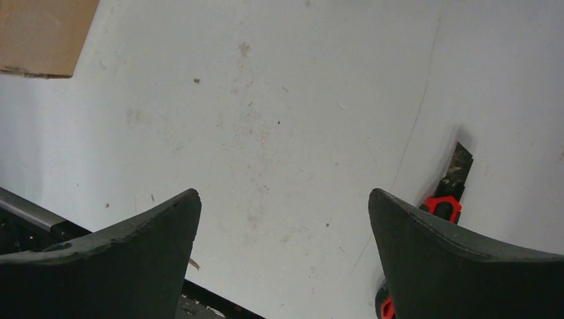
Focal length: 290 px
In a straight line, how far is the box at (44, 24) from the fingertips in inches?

11.7 in from the fingertips.

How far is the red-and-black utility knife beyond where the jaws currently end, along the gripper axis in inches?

About 1.6 in along the axis.

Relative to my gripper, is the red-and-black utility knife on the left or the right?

It's right for the red-and-black utility knife.

